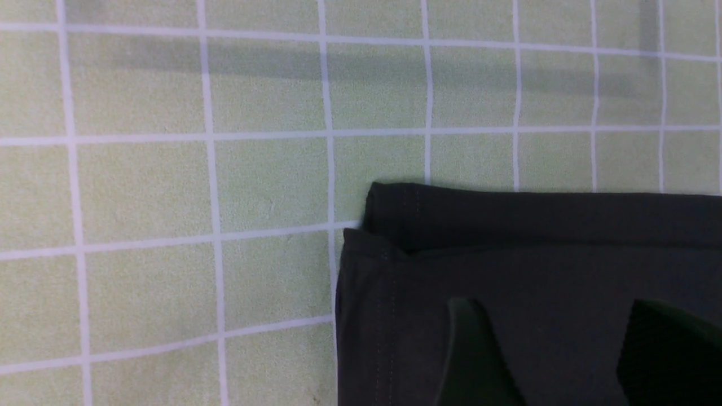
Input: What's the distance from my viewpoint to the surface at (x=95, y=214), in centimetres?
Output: 18.3 centimetres from the camera.
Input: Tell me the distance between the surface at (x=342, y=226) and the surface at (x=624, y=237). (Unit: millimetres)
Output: About 150 millimetres apart.
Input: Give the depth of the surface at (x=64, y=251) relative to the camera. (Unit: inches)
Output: Around 7.1 inches.
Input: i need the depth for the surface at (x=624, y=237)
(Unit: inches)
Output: About 10.3 inches from the camera.
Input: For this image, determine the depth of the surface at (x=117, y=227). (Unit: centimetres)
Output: The surface at (x=117, y=227) sits about 18.5 centimetres away.
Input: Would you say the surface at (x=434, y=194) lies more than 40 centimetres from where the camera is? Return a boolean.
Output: False
